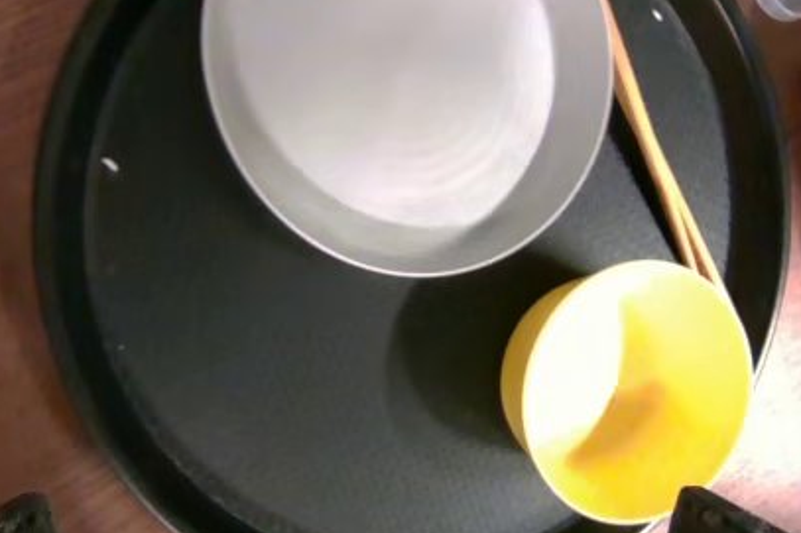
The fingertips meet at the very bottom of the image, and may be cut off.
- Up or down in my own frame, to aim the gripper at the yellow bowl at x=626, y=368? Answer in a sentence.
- In the gripper's frame, the vertical direction toward the yellow bowl at x=626, y=368 is down.
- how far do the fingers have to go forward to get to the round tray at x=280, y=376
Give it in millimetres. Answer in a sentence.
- The forward distance from the fingertips along the tool axis to the round tray at x=280, y=376 is 176 millimetres.
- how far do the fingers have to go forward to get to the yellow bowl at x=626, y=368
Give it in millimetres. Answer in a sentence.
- The forward distance from the fingertips along the tool axis to the yellow bowl at x=626, y=368 is 214 millimetres.
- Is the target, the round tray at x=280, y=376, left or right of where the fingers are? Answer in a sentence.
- Relative to my fingers, the round tray at x=280, y=376 is on my left.
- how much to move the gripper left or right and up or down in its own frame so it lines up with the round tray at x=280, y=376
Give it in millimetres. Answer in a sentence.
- The alignment correction needed for the round tray at x=280, y=376 in the gripper's frame is 39 millimetres to the left and 88 millimetres down.
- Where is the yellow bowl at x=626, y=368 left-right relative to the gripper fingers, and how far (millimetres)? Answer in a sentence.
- Taken left-right from the claw, the yellow bowl at x=626, y=368 is located 136 millimetres to the right.
